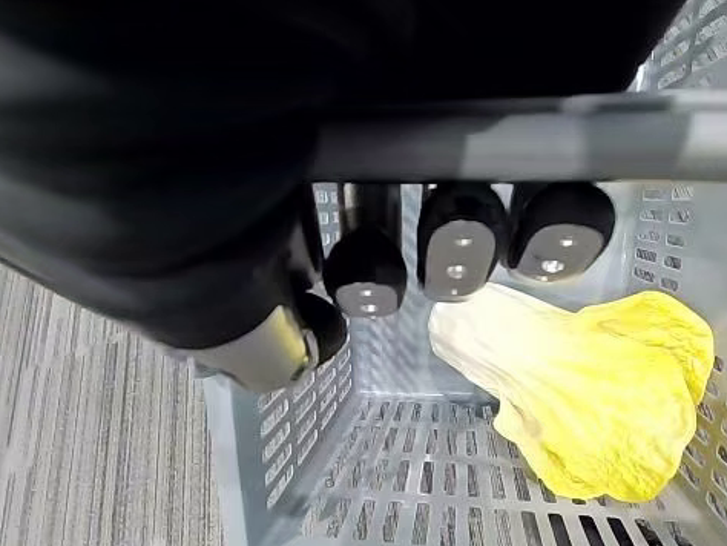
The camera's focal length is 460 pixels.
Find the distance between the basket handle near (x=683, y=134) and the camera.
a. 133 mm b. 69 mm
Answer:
b.
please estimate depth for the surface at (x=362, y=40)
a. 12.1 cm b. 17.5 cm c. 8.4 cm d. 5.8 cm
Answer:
d.
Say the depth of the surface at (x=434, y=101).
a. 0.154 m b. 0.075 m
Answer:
b.
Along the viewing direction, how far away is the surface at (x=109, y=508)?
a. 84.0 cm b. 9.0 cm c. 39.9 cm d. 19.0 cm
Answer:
a.
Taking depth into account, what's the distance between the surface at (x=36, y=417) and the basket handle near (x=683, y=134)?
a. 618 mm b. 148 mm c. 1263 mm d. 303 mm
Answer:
c.
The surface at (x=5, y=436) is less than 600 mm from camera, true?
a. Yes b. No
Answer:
b.
